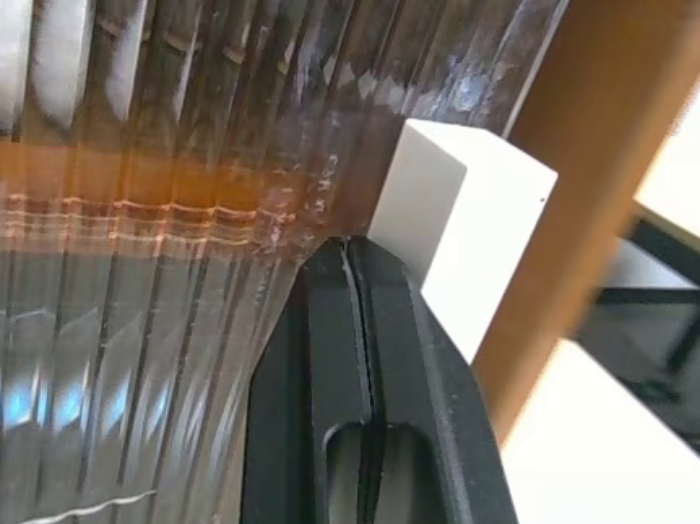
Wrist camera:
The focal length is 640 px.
- pixel of the small white handle: (457, 226)
- farther target (the spot at (408, 278), the spot at (354, 430)): spot at (408, 278)
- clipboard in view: 0.
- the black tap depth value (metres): Not in view.
